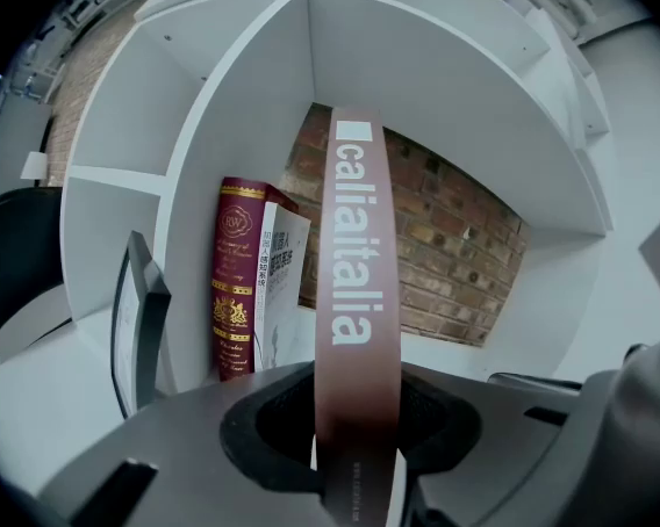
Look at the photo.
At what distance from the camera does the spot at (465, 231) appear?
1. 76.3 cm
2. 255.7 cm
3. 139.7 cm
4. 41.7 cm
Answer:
4. 41.7 cm
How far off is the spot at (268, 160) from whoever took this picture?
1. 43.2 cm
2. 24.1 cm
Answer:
2. 24.1 cm
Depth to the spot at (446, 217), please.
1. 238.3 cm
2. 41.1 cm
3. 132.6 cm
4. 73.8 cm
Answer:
2. 41.1 cm
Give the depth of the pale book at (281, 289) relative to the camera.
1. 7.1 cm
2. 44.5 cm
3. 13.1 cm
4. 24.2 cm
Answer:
4. 24.2 cm
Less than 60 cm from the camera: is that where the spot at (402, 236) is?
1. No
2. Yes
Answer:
2. Yes
